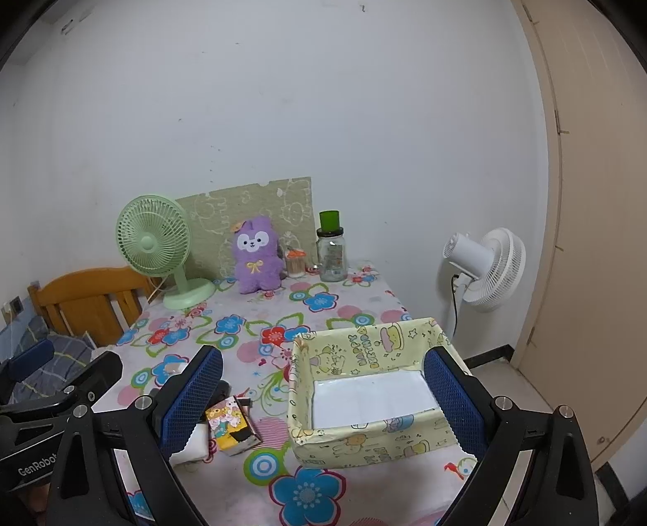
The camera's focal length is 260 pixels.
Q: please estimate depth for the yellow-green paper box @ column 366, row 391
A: 32.7 centimetres
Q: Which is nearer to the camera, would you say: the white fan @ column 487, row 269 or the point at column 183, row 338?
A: the point at column 183, row 338
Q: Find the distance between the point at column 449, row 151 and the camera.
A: 74.5 centimetres
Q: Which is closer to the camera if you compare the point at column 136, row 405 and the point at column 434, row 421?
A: the point at column 136, row 405
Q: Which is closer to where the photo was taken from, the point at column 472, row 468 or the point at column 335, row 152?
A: the point at column 472, row 468
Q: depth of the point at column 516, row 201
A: 82.8 centimetres
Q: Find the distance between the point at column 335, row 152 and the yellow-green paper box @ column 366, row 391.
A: 65.0 centimetres
